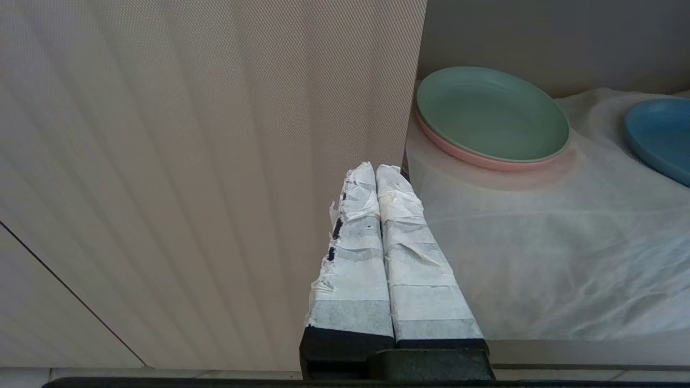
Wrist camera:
Comparing how far point <517, 106> and point <308, 70> are from the camera, the farther is point <517, 106>.
From the camera's viewpoint, the farther of point <660, 137> and point <215, 179> is point <660, 137>.
The camera is separated from point <245, 105> by 0.248 meters.
The distance from the camera to point <309, 130> is 0.264 meters.
The distance of point <660, 137> from point <219, 146> is about 0.595 meters.
Seen from the camera, point <219, 146> lies at a depth of 0.275 meters.
